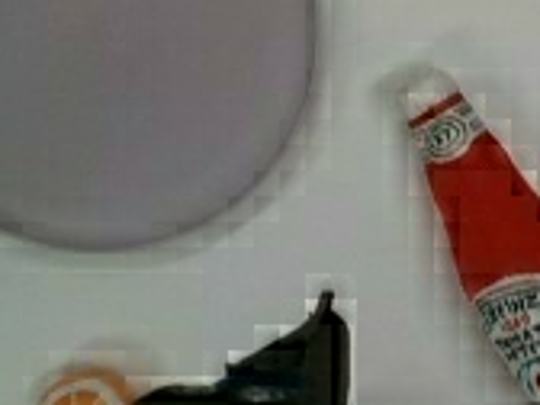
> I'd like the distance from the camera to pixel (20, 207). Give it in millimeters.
I'd say 543 mm.
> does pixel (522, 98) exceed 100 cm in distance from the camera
No.
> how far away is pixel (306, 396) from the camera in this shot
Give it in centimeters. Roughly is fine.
It's about 12 cm away.
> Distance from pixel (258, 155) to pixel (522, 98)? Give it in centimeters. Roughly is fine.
That's roughly 15 cm.
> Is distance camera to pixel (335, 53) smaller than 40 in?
Yes.
